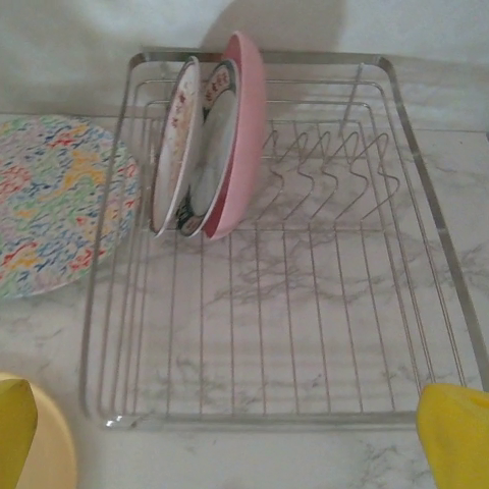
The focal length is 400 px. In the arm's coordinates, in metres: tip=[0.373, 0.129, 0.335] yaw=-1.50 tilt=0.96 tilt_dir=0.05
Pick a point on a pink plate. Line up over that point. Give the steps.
Pink plate: at (248, 122)
Where the gripper would land: (218, 460)
Gap right in the image ≈ 0.019 m
Gap up in the image ≈ 0.221 m
Image right, in the arm's axes = (cos(yaw), sin(yaw)) = (cos(-1.50), sin(-1.50)) = (0.071, -0.997)
Image up, in the arm's axes = (-sin(yaw), cos(yaw)) = (0.997, 0.071)
Move = gap right × image right + gap up × image up = 0.019 × (0.071, -0.997) + 0.221 × (0.997, 0.071) = (0.222, -0.003) m
Goal = tip + move = (0.373, 0.129) + (0.222, -0.003) = (0.595, 0.126) m
Length of the move = √(0.222² + (-0.003)²) = 0.222 m
Lined up before moving (within 0.02 m)? 0.222 ≥ 0.02, so no
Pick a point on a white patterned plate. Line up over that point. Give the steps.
White patterned plate: at (175, 142)
Where the gripper would land: (218, 460)
Gap right in the image ≈ -0.053 m
Gap up in the image ≈ 0.323 m
Image right, in the arm's axes = (cos(yaw), sin(yaw)) = (cos(-1.50), sin(-1.50)) = (0.071, -0.997)
Image up, in the arm's axes = (-sin(yaw), cos(yaw)) = (0.997, 0.071)
Move = gap right × image right + gap up × image up = -0.053 × (0.071, -0.997) + 0.323 × (0.997, 0.071) = (0.318, 0.076) m
Goal = tip + move = (0.373, 0.129) + (0.318, 0.076) = (0.691, 0.205) m
Length of the move = √(0.318² + 0.076²) = 0.327 m
Lined up before moving (within 0.02 m)? 0.327 ≥ 0.02, so no
